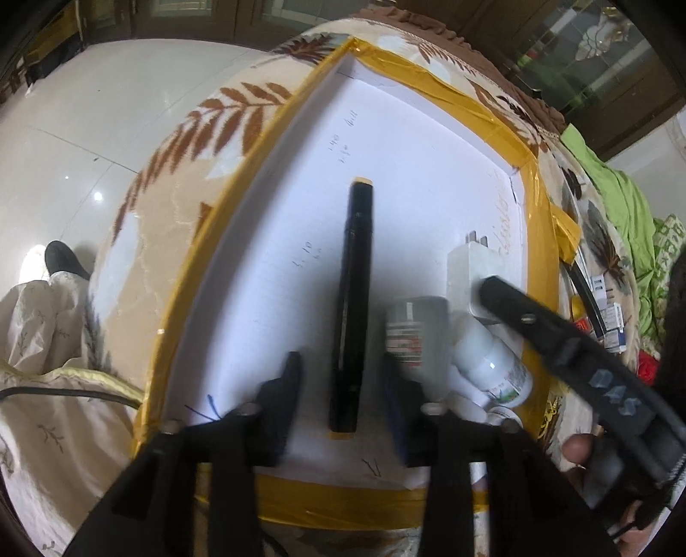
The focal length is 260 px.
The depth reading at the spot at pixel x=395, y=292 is 15.4 cm.
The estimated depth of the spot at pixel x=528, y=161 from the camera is 19.9 cm.
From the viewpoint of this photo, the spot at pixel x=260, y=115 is 15.8 cm away.
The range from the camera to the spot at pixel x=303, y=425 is 12.2 cm.
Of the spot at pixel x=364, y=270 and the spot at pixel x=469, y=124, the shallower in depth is the spot at pixel x=364, y=270.
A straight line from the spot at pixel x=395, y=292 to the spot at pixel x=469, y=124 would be 19.3 cm long.
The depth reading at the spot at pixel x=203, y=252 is 9.3 cm.
